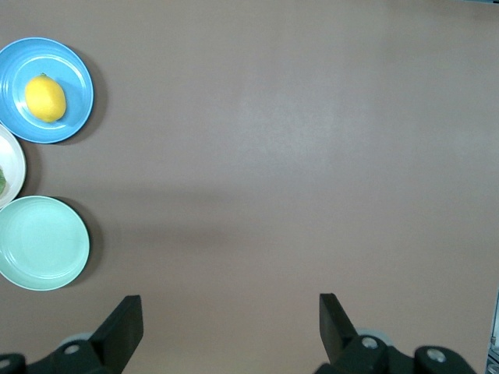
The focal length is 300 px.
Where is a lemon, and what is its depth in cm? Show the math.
Location: (45, 98)
Endpoints: (28, 107), (62, 90)
Size in the image = √((62 - 28)² + (107 - 90)²) = 38 px
Real size ≈ 6.7 cm
Depth = focal length · real size / size in the image = 300 · 6.7 / 38 = 52.9 cm
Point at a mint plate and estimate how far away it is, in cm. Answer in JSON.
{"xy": [44, 244], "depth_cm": 62.9}
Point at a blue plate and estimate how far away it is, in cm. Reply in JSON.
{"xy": [76, 105], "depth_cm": 60.0}
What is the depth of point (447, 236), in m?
0.664
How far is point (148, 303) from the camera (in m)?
0.658
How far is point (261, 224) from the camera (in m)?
0.647
